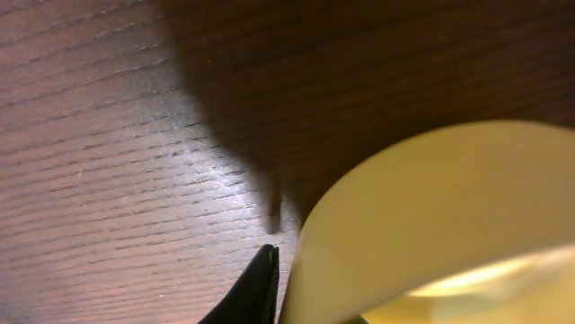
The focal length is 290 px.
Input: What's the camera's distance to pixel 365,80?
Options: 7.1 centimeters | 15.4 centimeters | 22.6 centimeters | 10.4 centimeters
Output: 7.1 centimeters
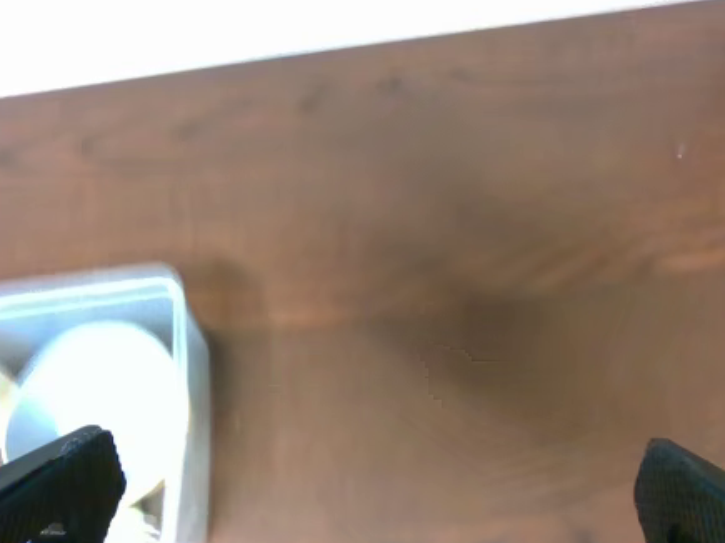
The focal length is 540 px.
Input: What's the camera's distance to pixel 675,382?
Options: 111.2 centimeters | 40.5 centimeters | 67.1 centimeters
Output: 40.5 centimeters
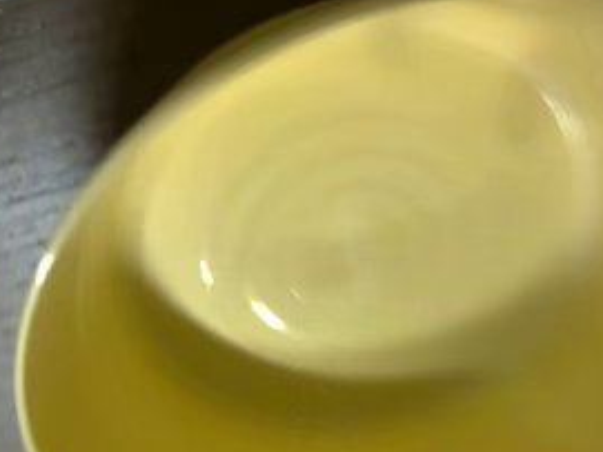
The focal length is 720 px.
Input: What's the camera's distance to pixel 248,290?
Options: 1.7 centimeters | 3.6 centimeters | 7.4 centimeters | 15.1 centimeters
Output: 15.1 centimeters
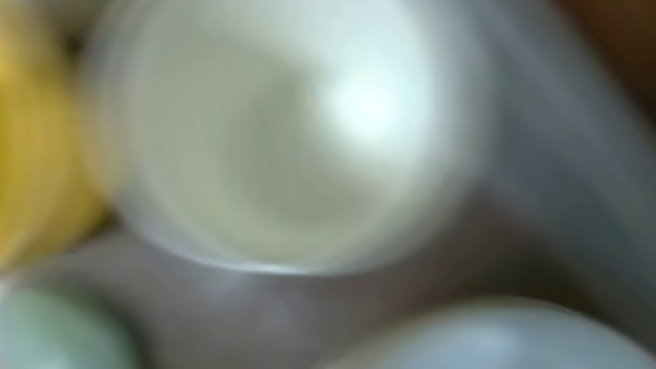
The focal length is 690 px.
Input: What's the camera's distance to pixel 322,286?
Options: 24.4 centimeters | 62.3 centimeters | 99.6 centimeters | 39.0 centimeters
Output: 24.4 centimeters
